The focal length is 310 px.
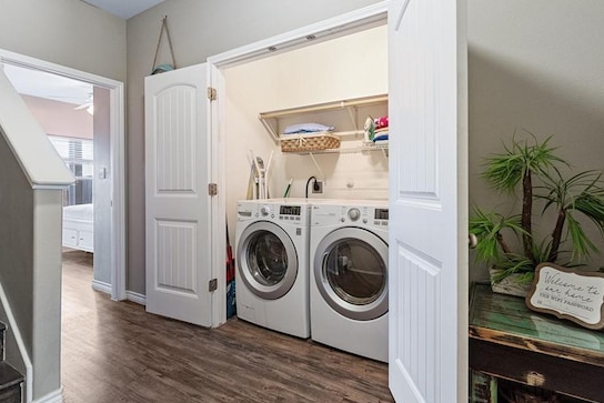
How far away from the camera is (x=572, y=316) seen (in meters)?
1.01

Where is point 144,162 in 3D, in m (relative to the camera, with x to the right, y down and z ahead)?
(-1.41, -0.35, 2.79)

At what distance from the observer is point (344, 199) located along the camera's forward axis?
9.18ft

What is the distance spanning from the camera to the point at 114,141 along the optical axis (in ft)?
9.58

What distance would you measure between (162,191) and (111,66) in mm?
1353

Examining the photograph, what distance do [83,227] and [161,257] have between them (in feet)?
9.85

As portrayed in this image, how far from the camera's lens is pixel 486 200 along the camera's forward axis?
1.45m

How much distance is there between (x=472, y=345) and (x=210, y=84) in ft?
7.41

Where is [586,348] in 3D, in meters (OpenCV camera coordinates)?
(0.82, 0.42, 0.87)

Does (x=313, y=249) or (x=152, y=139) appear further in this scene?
(x=152, y=139)

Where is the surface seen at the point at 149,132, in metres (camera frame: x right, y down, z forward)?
(-1.27, -0.58, 2.59)

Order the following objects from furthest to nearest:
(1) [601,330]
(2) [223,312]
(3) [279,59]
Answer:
(3) [279,59], (2) [223,312], (1) [601,330]

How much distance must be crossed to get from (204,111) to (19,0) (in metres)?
1.60

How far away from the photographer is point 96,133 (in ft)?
10.9

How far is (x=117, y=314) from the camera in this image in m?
2.61

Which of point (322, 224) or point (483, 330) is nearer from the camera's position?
point (483, 330)

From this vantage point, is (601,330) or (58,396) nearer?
(601,330)

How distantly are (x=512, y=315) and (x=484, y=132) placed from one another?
832 mm

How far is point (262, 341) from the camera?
212 cm

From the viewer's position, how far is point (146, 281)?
9.03ft

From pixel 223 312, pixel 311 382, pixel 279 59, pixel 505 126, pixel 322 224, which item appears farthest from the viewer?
pixel 279 59

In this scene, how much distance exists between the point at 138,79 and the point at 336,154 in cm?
197

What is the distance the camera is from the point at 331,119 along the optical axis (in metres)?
2.93
